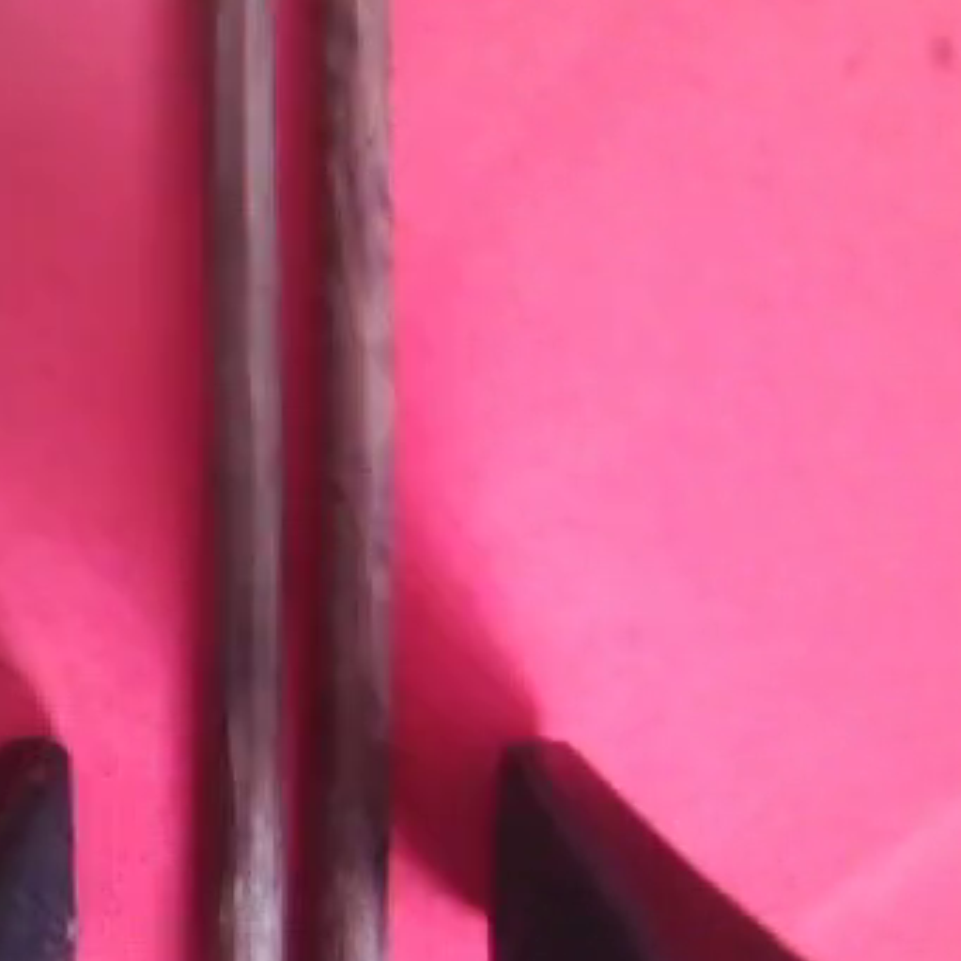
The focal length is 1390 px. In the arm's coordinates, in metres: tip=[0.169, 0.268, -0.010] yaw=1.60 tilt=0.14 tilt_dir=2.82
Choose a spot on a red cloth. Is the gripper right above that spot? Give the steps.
Red cloth: at (790, 257)
Where the gripper would land: (265, 790)
Gap right in the image ≈ 0.046 m
Gap up in the image ≈ 0.049 m
Image right, in the arm's axes = (cos(yaw), sin(yaw)) = (cos(1.60), sin(1.60)) = (-0.029, 1.000)
Image up, in the arm's axes = (-sin(yaw), cos(yaw)) = (-1.000, -0.029)
Move = gap right × image right + gap up × image up = 0.046 × (-0.029, 1.000) + 0.049 × (-1.000, -0.029) = (-0.050, 0.045) m
Goal = tip + move = (0.169, 0.268) + (-0.050, 0.045) = (0.119, 0.313) m
Length of the move = √((-0.050)² + 0.045²) = 0.067 m
Lined up (within 0.02 m)? 0.067 ≥ 0.02, so no
